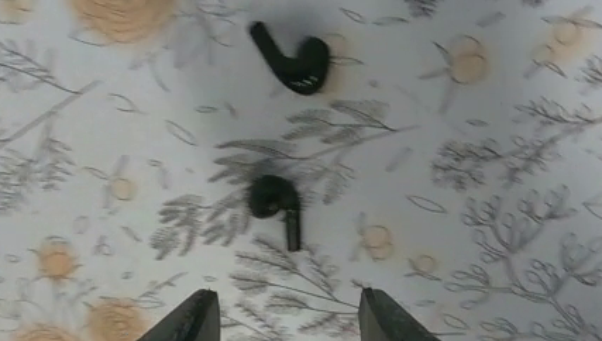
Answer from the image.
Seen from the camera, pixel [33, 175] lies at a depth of 24 centimeters.
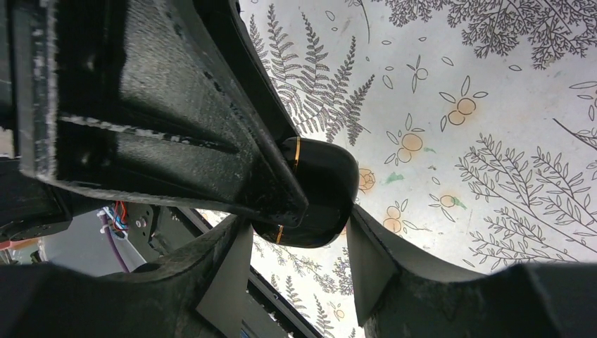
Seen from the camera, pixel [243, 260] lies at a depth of 12 centimeters.
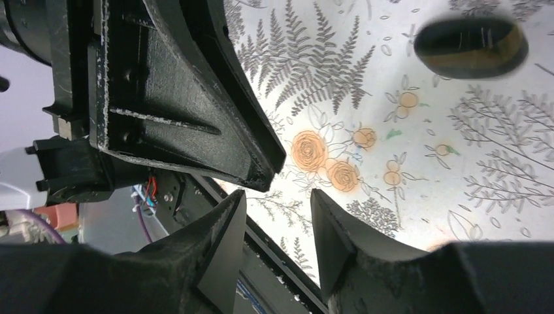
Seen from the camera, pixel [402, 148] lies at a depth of 21 centimeters.
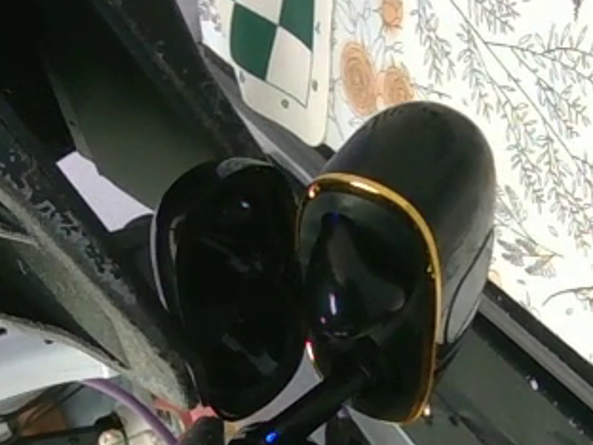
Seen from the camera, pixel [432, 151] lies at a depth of 11 centimeters.
